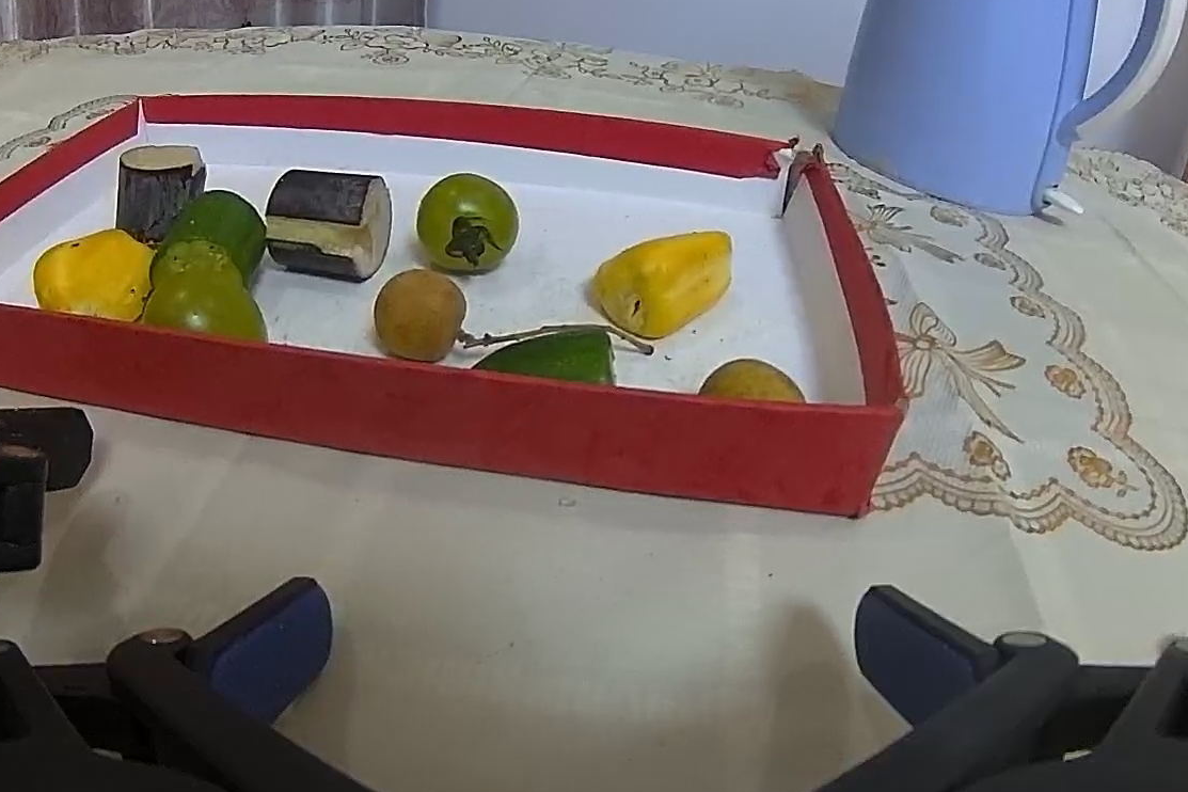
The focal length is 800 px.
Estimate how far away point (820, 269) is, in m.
0.273
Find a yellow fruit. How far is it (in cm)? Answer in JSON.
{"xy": [97, 276], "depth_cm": 21.0}
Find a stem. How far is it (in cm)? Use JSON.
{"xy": [644, 349], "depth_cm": 24.4}
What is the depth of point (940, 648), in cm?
9.9
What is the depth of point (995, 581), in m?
0.178
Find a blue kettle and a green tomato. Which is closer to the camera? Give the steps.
Blue kettle: at (964, 93), depth ≈ 38.9 cm
Green tomato: at (465, 219), depth ≈ 25.0 cm
Compare the depths: 25.0 < 38.9
Answer: green tomato
